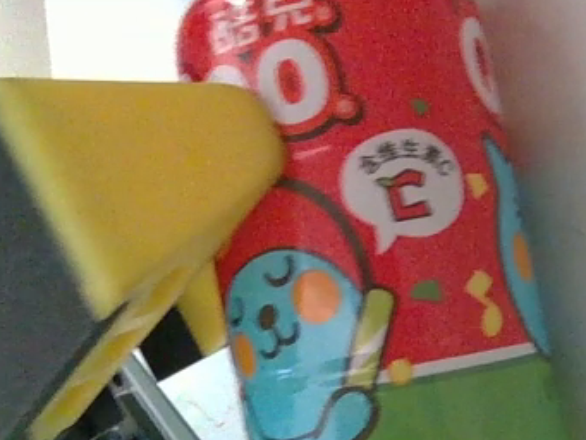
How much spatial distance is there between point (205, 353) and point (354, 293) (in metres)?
0.085

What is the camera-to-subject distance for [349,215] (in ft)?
0.356

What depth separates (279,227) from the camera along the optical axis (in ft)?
0.366

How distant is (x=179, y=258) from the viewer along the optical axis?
3.94 inches

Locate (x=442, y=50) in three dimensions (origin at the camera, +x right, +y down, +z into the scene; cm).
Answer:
(2.5, -2.9, 11.6)

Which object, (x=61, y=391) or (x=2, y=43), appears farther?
(x=2, y=43)

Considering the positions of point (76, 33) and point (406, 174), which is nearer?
point (406, 174)

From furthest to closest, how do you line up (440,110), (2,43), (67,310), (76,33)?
1. (2,43)
2. (76,33)
3. (440,110)
4. (67,310)

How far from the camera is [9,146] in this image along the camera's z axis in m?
0.094

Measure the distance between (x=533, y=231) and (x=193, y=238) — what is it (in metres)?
0.075

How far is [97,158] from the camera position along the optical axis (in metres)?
0.096

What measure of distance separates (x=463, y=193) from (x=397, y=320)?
0.079ft

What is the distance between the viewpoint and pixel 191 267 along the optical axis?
0.352ft

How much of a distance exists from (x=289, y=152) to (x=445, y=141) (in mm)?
26

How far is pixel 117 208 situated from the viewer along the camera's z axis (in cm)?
9.5

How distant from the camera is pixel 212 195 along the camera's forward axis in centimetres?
10.2

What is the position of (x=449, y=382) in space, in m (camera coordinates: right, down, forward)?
(0.025, 0.026, 0.104)

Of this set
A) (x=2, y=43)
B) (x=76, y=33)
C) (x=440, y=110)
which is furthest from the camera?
(x=2, y=43)

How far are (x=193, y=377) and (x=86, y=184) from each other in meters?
0.266

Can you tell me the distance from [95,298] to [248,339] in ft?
0.105

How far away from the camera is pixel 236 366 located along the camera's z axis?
0.396 ft

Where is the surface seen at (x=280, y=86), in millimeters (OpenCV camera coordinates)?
(-2, -21, 113)

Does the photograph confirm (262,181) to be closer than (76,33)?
Yes
